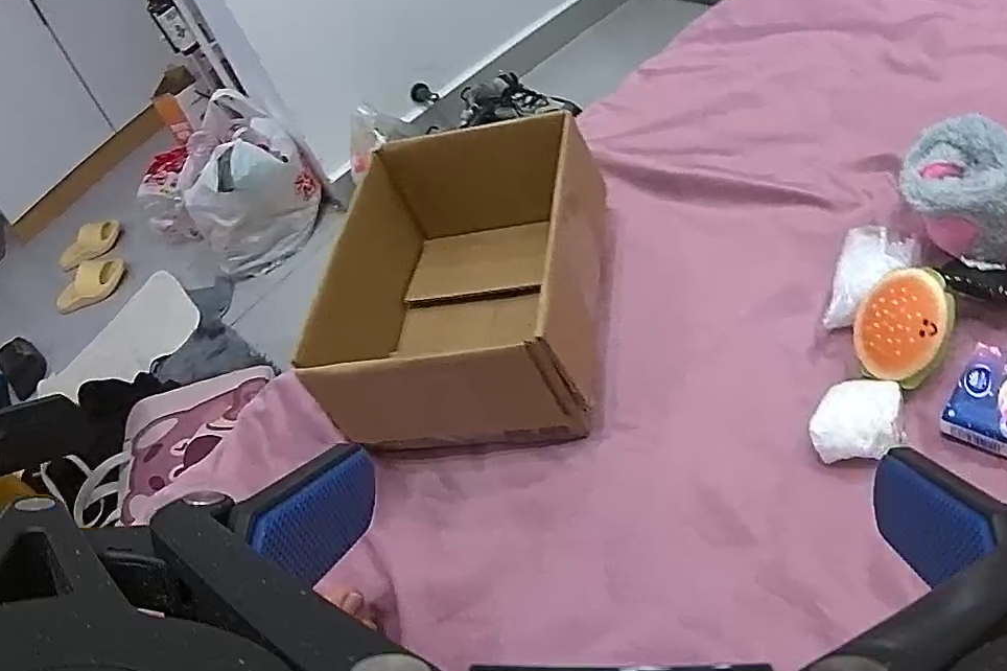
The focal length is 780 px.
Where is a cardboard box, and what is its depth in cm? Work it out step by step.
Location: (457, 303)
Opposite edges: (323, 280), (601, 280)
Apparent size = 601 − 323 = 278 px
True size ≈ 18.0 cm
Depth = focal length × true size / apparent size = 780 × 18.0 / 278 = 50.5 cm
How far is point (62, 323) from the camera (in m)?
1.61
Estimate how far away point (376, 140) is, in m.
1.41
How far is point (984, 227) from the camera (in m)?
0.40
